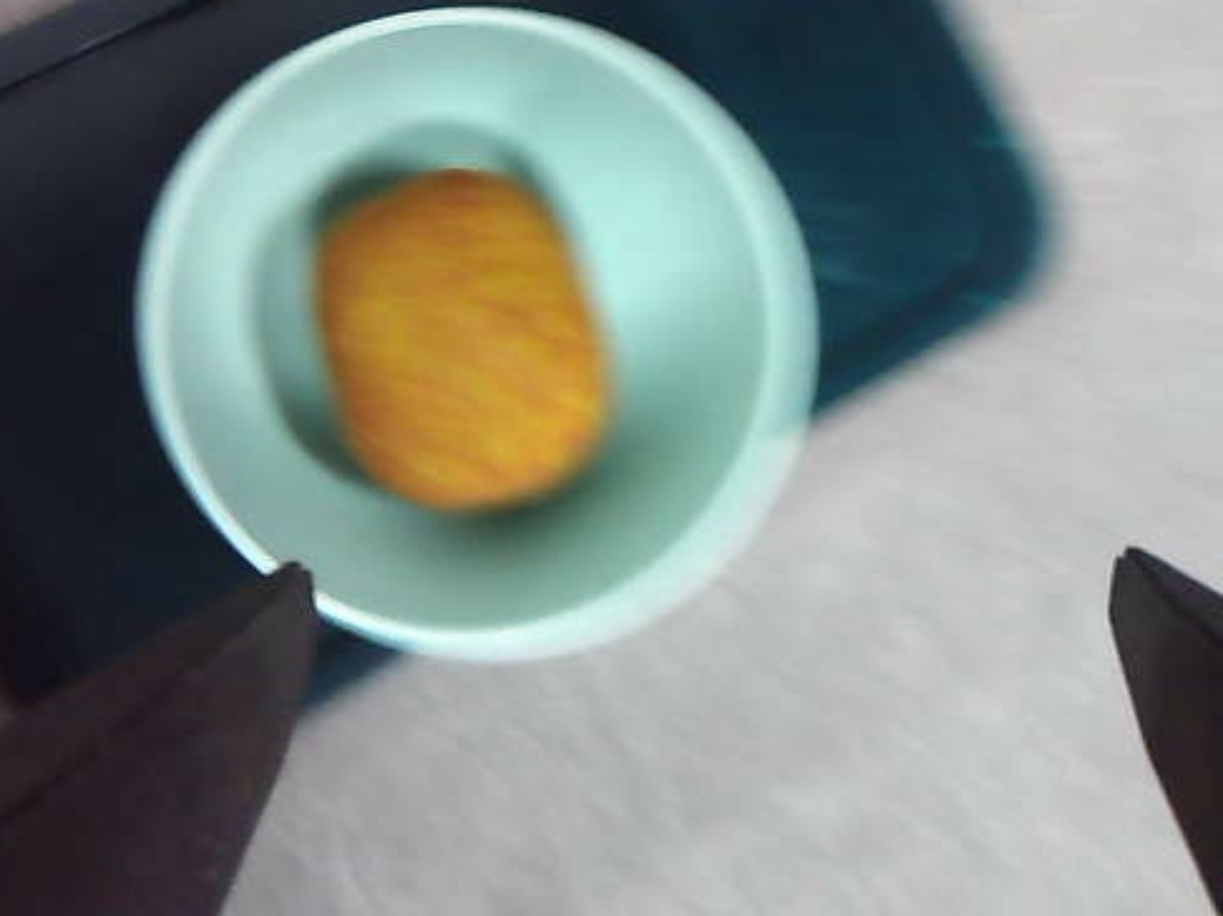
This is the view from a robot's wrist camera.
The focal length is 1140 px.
How wide must the gripper open to fit around the teal-green bowl at x=725, y=212? In mm, please. Just the number.
151
What would you say the width of the orange-brown fruit at x=461, y=338 is? In mm, please. Just the number.
53
Distance from the orange-brown fruit at x=461, y=338 to the teal-green bowl at x=725, y=212? In mm, please. Just the number.
59
Checking: how far is the orange-brown fruit at x=461, y=338 from my camera right now? In mm, please. Just the number.
226
How far back from the lens is the dark flat plate at x=851, y=11? In mm, please. Just the number.
289
